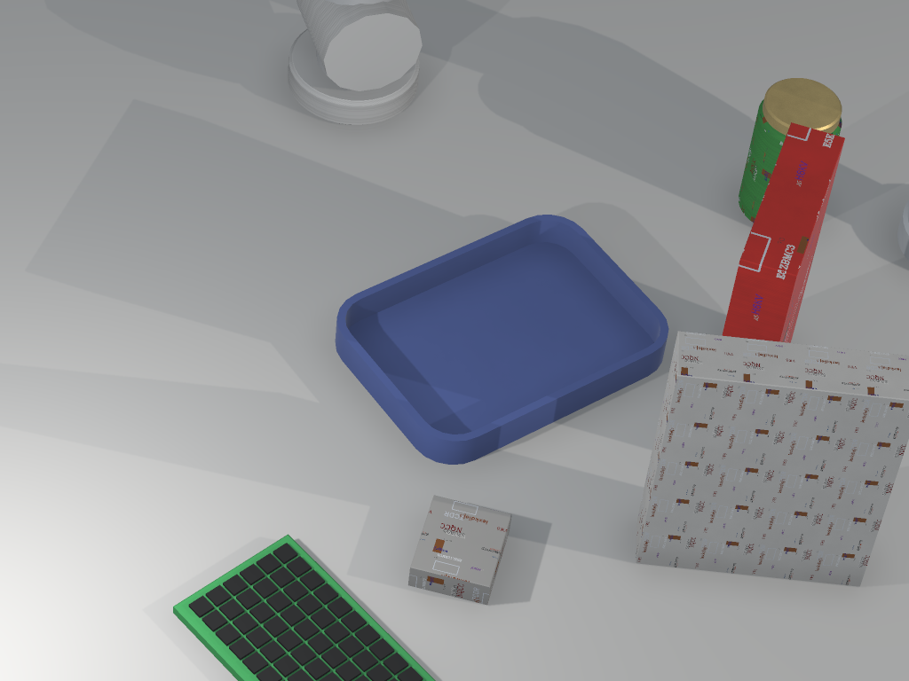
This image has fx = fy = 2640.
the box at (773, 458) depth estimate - 7.5 feet
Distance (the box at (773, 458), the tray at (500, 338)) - 1.3 feet
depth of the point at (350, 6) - 8.8 feet
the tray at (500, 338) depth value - 8.4 feet
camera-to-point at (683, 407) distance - 7.4 feet
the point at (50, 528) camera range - 7.8 feet
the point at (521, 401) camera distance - 8.3 feet
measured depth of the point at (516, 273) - 8.6 feet
